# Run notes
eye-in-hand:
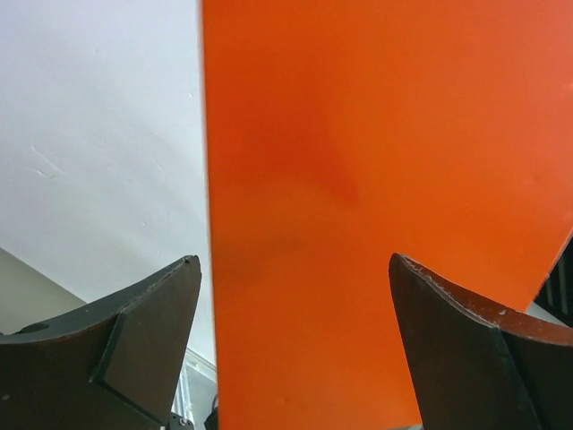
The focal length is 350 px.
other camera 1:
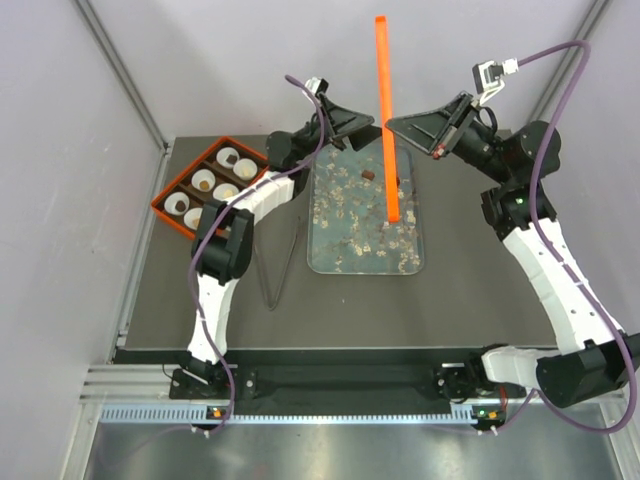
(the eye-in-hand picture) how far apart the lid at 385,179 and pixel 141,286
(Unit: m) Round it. 0.11 m
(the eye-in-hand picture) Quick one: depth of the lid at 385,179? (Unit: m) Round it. 0.15 m
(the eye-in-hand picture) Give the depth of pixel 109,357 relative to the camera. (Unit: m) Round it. 0.08 m
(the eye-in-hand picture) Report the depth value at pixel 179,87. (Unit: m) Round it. 0.59 m
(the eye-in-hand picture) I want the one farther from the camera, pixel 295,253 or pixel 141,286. Pixel 295,253
